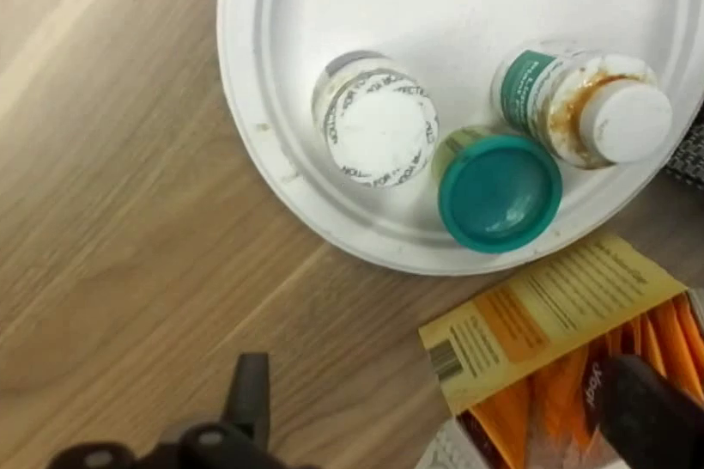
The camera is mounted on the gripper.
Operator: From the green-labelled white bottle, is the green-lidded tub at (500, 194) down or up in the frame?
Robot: Down
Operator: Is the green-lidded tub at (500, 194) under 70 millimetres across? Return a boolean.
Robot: True
